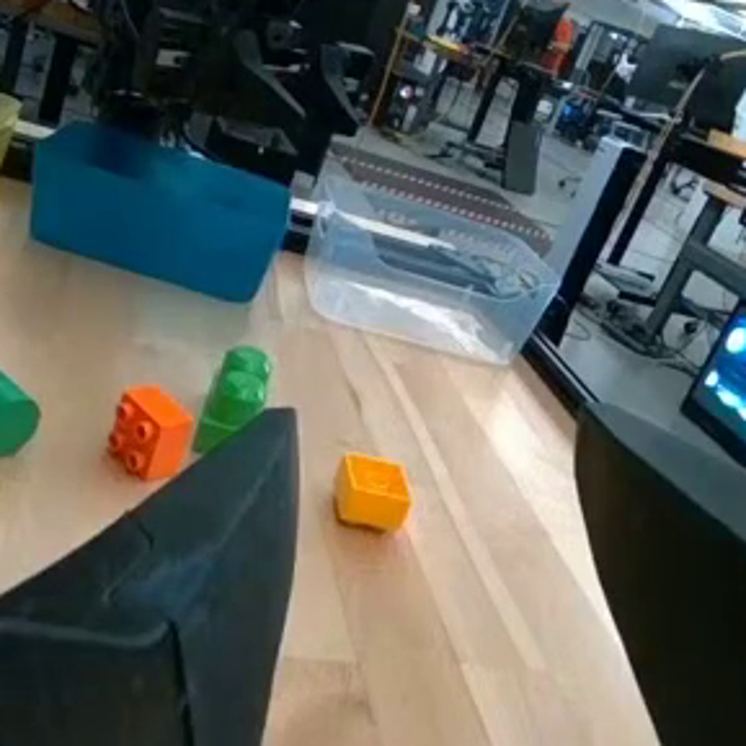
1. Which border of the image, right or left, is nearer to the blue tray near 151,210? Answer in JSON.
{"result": "left"}
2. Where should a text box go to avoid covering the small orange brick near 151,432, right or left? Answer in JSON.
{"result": "right"}
